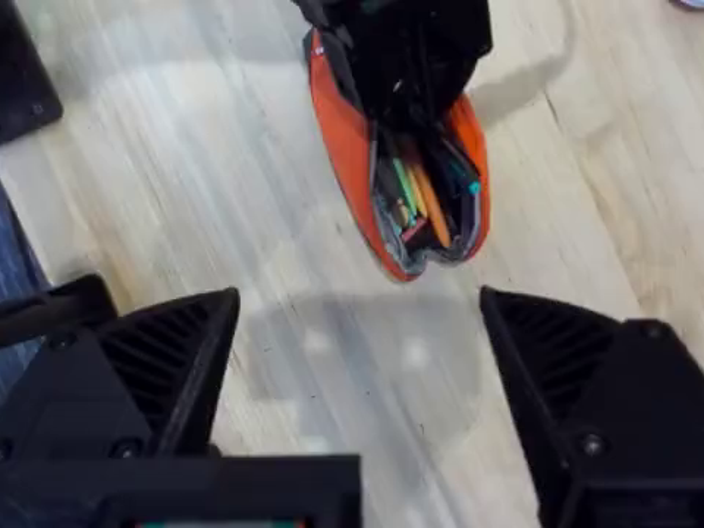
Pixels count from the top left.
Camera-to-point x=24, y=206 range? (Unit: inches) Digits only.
17.5

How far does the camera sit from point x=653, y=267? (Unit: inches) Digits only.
18.5

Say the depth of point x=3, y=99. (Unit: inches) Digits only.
16.9

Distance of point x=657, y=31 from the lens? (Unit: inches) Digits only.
18.3

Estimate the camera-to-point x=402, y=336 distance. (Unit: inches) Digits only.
18.1

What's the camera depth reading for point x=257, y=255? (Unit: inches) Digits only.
17.8

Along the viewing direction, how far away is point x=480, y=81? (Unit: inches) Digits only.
18.0

